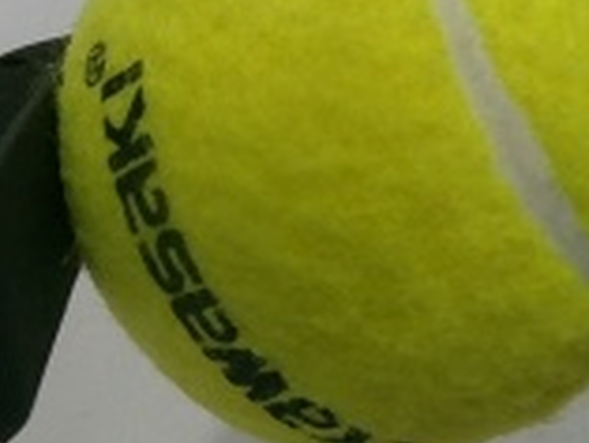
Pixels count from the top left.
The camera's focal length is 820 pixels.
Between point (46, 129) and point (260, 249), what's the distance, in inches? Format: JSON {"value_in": 1.6}
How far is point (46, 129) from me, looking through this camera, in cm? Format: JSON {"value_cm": 8.8}
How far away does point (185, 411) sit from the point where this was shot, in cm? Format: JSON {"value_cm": 18.3}
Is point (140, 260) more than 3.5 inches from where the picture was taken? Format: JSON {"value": false}
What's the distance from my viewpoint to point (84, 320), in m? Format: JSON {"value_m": 0.191}
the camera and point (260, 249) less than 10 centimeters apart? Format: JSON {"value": true}
